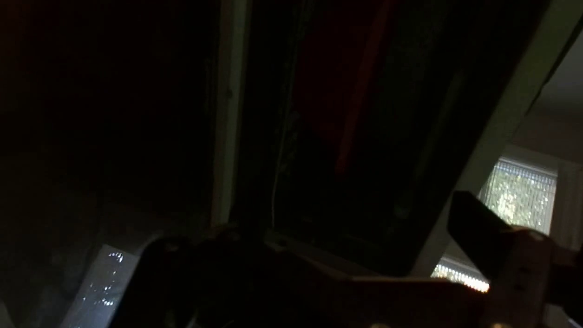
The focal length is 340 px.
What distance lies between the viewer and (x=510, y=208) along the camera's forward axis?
2114 millimetres

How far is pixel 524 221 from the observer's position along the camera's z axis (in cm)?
206.5

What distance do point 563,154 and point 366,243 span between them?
7.562ft

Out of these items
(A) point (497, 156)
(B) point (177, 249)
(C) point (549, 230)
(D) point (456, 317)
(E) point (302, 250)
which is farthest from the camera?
(C) point (549, 230)

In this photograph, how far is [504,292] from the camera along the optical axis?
81 millimetres

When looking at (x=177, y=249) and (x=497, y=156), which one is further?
(x=497, y=156)

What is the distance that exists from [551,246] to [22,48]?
0.200 m

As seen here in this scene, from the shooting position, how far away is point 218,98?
0.231m

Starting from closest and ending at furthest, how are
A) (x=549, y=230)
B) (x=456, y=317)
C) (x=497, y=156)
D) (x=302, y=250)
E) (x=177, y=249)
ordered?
(x=456, y=317) → (x=177, y=249) → (x=497, y=156) → (x=302, y=250) → (x=549, y=230)

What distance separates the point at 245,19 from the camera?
212 mm

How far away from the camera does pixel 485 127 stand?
18.7 centimetres

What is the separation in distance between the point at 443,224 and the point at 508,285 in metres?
0.145

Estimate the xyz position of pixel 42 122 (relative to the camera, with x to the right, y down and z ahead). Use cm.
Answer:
(-10.6, -1.8, 14.6)

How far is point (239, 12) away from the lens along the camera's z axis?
206mm

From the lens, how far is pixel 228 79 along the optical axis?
227 millimetres

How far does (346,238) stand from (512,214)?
7.413ft

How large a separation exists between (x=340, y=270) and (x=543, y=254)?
17.9cm

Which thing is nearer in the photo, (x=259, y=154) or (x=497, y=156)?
(x=497, y=156)

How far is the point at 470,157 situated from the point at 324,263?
0.456ft

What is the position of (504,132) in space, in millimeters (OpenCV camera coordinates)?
(116, -17, 185)

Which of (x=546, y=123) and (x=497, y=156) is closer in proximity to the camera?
(x=497, y=156)

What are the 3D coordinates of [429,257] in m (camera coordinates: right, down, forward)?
(0.096, 0.065, 0.237)

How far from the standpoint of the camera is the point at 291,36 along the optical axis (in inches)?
9.75
